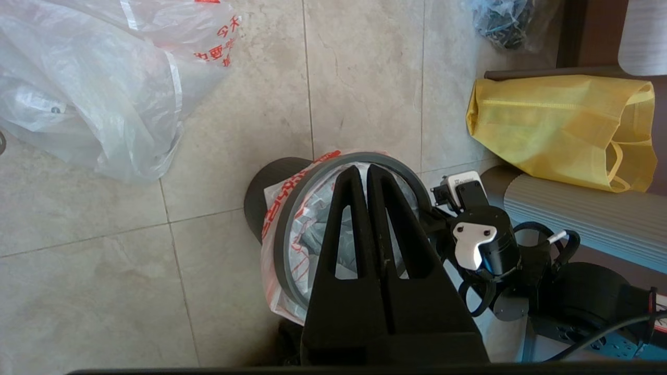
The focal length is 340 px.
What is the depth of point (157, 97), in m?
0.494
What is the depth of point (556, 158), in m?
0.763
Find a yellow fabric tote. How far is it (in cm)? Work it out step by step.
Location: (564, 124)
Edges: (557, 181), (567, 75)
Apparent span = √((567 − 557)² + (181 − 75)²) = 106 px
Real span ≈ 23.8 cm
Depth = focal length × real span / apparent span = 340 × 23.8 / 106 = 76.3 cm
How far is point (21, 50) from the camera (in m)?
0.403
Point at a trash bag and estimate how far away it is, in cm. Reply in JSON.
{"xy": [112, 64], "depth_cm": 44.4}
